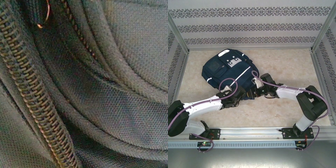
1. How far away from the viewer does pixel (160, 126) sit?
~0.09 m
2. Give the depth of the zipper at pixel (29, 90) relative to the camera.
~0.07 m
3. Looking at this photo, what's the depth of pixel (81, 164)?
~0.08 m
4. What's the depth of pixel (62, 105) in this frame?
~0.08 m
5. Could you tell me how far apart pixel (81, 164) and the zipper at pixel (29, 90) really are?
~0.03 m
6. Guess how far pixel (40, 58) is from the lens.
~0.08 m
